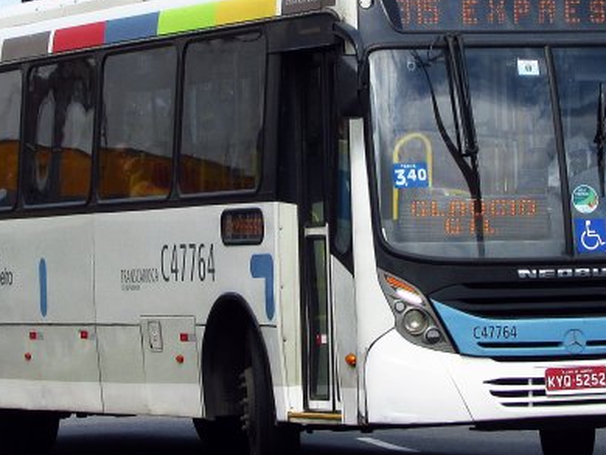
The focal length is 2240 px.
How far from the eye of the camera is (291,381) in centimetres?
1337

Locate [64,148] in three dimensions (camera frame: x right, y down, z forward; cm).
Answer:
(-172, -57, 1609)

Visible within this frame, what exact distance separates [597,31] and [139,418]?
10.9 metres

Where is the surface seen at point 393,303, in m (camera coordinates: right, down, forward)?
(0.51, 0.43, 12.62)

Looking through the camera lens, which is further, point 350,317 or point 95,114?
point 95,114

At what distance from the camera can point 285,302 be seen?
13.4m

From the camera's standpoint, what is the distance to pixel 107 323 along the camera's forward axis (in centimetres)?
1558

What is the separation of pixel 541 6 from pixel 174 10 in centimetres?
287

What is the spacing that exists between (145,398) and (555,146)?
377 centimetres

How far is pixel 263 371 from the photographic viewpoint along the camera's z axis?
13.6 metres

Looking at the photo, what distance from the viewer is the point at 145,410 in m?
15.2

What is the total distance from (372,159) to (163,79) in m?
2.58

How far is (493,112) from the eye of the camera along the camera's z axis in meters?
12.8

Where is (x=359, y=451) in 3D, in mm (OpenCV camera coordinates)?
(418, 1650, 16557)

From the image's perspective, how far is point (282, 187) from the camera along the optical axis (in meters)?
13.6

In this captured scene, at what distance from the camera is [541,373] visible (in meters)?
12.6

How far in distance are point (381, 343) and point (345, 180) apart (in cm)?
103

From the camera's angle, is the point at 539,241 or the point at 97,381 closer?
the point at 539,241

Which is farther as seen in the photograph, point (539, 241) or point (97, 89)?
point (97, 89)

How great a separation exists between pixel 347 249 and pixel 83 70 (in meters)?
3.73

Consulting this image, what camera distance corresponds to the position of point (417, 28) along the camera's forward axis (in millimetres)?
12941
